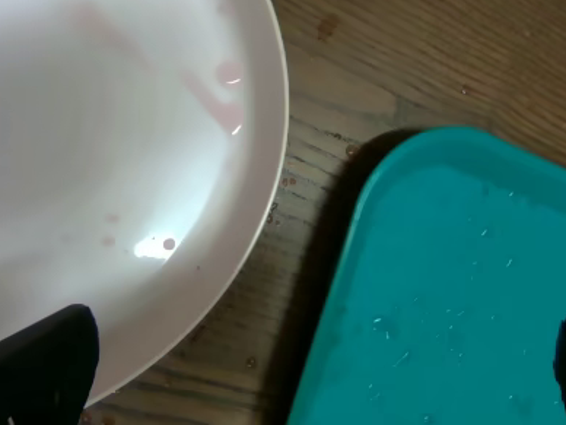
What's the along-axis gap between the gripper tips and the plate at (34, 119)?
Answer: Approx. 2.9 in.
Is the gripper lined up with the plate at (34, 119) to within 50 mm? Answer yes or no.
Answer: No
